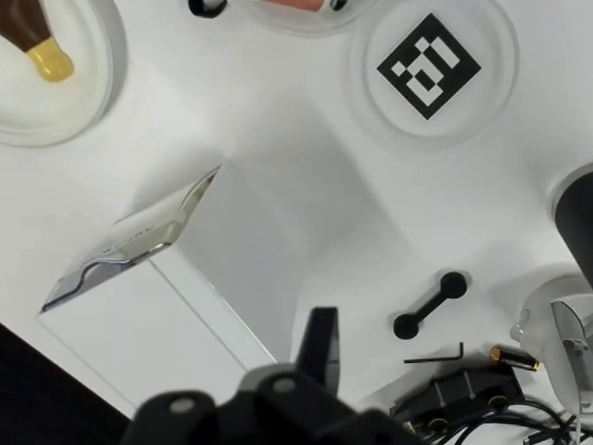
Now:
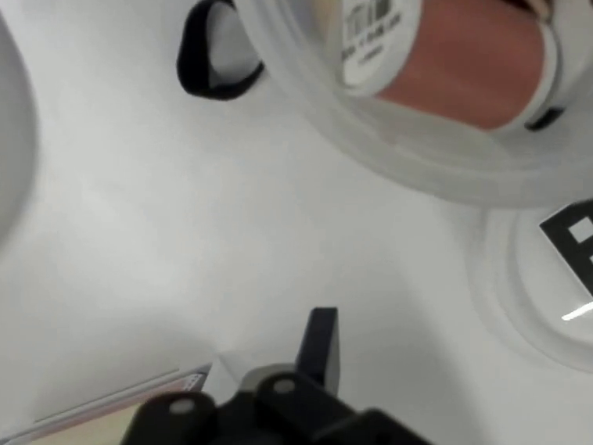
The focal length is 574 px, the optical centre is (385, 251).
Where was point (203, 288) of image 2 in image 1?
[213, 121]
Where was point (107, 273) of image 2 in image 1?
[165, 117]
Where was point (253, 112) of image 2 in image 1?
[226, 23]
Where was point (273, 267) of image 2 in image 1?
[247, 105]
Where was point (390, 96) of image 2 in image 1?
out of view
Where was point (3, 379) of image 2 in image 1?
[117, 186]
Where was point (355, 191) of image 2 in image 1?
[281, 59]
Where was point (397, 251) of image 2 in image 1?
[308, 90]
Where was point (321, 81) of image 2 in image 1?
out of view
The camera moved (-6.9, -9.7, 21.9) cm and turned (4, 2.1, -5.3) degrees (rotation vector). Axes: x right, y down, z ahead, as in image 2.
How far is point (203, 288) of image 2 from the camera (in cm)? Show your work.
Match in image 1: (213, 121)
Lens distortion: small
Corrected for the turn = (213, 121) rotated by (-4, -2.1, 5.3) degrees = (203, 145)
Disparity in y = 145 − 288 = -143 px
Pixels from centre = 145 − 251 = -106 px
Depth = (focal length × move down − pixels from centre × move ahead) / disparity = (574 × (-9.7) − (-106) × 21.9) / (-143) = (-5567.8 − (-2321.4)) / (-143) = -3246.4 / (-143) = 22.7 cm
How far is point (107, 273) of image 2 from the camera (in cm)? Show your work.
Match in image 1: (165, 117)
Lens distortion: small
Corrected for the turn = (165, 117) rotated by (-4, -2.1, 5.3) degrees = (156, 136)
Disparity in y = 136 − 273 = -137 px
Pixels from centre = 136 − 251 = -115 px
Depth = (focal length × move down − pixels from centre × move ahead) / disparity = (574 × (-9.7) − (-115) × 21.9) / (-137) = (-5567.8 − (-2518.5)) / (-137) = -3049.3 / (-137) = 22.3 cm
